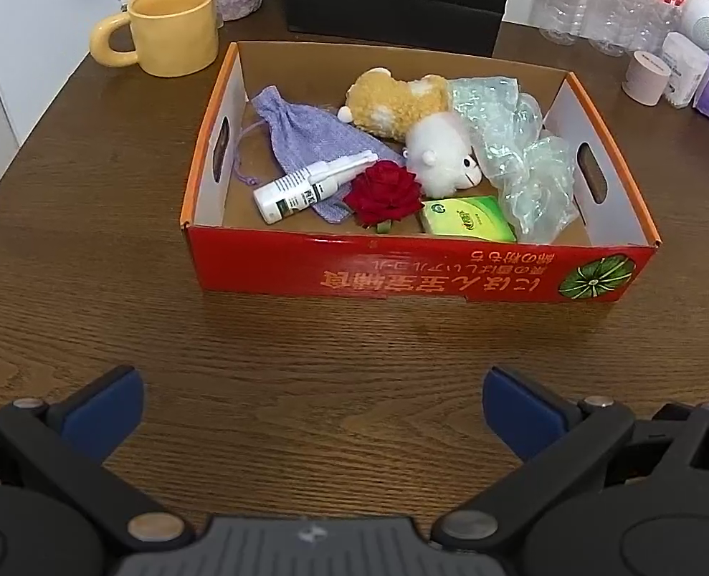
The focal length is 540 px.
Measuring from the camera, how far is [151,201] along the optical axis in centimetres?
41.8

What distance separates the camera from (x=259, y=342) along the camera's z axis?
35.6 cm

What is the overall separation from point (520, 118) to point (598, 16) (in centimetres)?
36.0

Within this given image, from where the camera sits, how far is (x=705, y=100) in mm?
577

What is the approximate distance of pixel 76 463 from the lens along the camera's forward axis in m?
0.073

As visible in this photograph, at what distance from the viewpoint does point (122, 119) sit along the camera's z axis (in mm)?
476

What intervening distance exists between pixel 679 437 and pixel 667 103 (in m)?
0.685

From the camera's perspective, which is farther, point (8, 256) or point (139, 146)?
point (139, 146)

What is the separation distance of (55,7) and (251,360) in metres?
0.718

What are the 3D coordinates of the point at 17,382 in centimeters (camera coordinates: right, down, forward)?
(-23.1, 7.1, 31.5)

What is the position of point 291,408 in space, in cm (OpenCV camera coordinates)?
(-3.9, 7.7, 33.2)

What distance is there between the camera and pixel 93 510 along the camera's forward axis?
62mm

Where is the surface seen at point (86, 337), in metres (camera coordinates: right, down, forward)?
(-0.187, 0.038, 0.342)

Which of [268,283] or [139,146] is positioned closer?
[268,283]

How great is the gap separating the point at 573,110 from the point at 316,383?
0.349 m

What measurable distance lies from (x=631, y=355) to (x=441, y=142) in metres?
0.228

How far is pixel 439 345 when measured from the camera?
36.7cm

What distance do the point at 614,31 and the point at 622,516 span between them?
2.515 ft

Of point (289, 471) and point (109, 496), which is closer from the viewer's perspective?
point (109, 496)

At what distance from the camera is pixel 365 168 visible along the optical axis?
15.96 inches

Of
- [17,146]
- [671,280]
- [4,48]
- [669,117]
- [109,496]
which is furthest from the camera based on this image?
[17,146]

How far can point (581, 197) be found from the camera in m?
0.449

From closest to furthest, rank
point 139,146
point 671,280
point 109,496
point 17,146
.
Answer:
point 109,496, point 671,280, point 139,146, point 17,146
